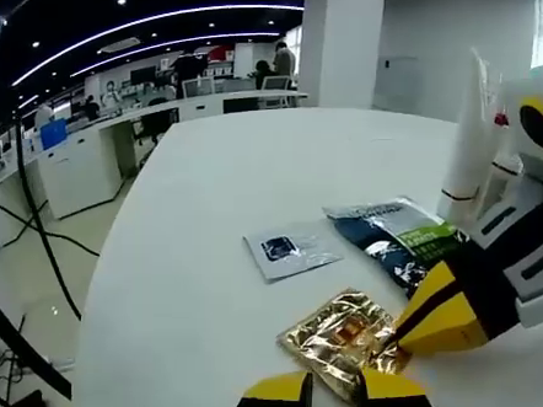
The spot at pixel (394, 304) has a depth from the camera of 0.14 metres.
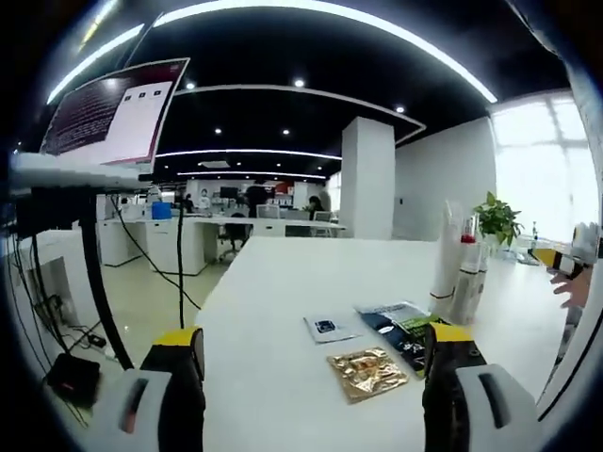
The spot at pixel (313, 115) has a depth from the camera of 2.97 metres.
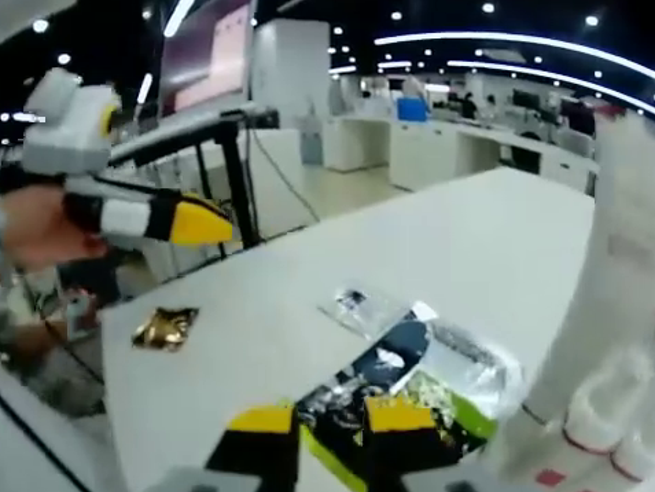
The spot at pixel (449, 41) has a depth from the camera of 4.16 metres.
